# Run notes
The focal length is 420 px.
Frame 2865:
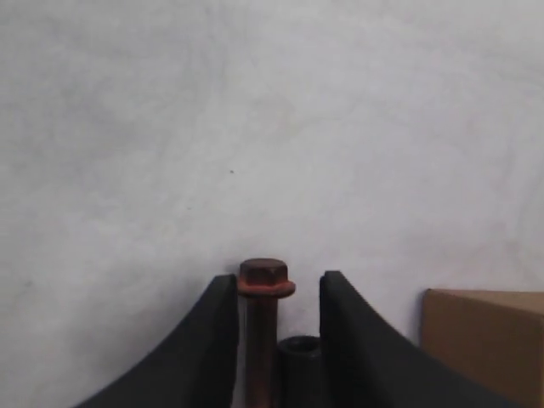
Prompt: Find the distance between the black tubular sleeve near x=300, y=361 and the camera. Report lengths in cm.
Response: Around 13.1 cm

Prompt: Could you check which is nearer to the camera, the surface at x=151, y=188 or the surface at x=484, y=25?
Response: The surface at x=151, y=188

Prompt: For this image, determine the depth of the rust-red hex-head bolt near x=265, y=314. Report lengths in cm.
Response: Around 12.9 cm

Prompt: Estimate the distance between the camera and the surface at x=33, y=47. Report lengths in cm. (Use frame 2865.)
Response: Around 11.6 cm

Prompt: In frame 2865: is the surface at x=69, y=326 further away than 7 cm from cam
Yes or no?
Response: Yes

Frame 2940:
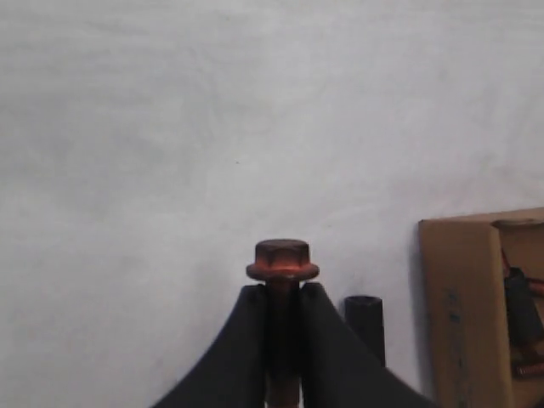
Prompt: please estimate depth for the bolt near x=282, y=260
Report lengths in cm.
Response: Around 10.6 cm

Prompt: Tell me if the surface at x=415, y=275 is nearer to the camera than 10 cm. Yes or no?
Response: No

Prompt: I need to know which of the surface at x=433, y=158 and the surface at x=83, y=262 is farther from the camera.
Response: The surface at x=433, y=158

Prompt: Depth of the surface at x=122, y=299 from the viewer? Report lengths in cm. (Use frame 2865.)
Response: Around 12.4 cm

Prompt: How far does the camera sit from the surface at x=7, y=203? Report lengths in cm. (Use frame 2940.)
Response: Around 19.3 cm

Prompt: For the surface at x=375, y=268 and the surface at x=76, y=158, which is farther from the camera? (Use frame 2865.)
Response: The surface at x=375, y=268

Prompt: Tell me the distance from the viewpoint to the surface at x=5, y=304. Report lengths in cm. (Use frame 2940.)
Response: Around 19.3 cm

